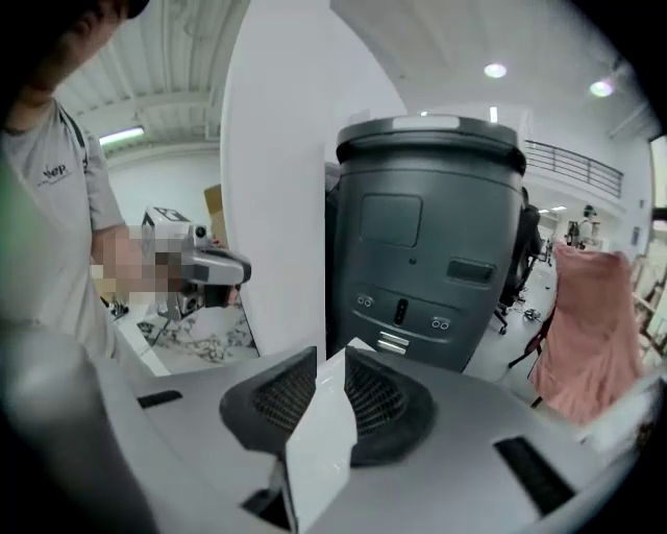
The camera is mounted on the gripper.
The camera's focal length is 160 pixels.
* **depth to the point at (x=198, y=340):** 497mm
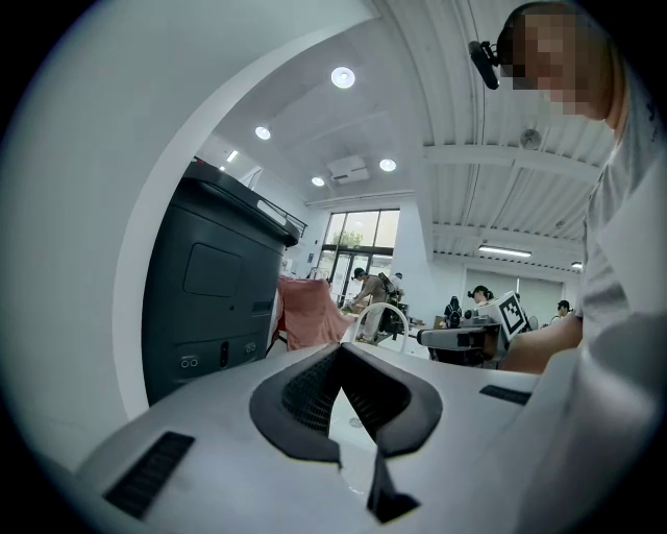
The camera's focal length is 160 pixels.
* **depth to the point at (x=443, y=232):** 2879mm
